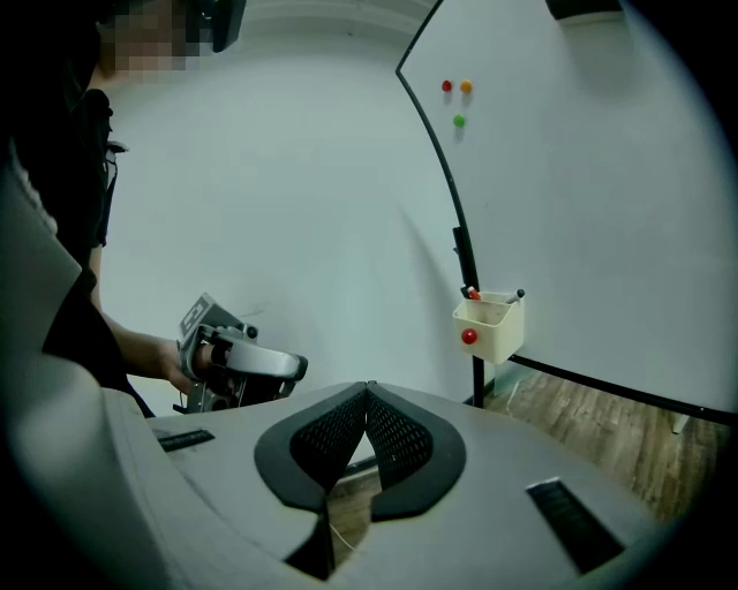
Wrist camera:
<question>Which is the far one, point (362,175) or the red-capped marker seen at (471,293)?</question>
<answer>It would be point (362,175).</answer>
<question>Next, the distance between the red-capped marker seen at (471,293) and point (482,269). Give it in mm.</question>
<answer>Looks like 68 mm.</answer>
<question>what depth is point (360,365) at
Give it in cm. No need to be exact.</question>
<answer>Approximately 76 cm.</answer>
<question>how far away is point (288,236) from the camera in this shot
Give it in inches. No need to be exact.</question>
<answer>The depth is 26 in.</answer>
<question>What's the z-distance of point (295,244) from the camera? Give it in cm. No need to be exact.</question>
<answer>66 cm from the camera.</answer>
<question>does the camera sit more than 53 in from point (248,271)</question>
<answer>No.</answer>
